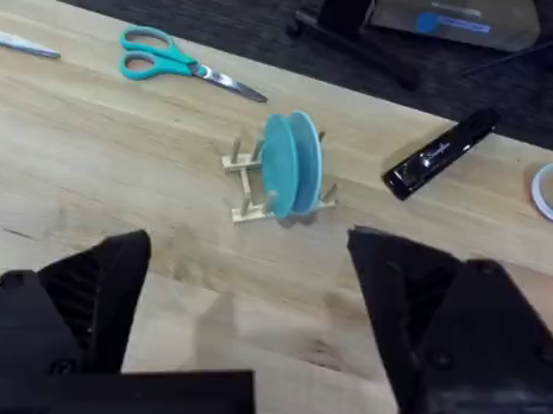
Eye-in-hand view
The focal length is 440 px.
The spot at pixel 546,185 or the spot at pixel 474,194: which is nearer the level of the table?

the spot at pixel 474,194

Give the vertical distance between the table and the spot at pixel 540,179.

1.5 cm

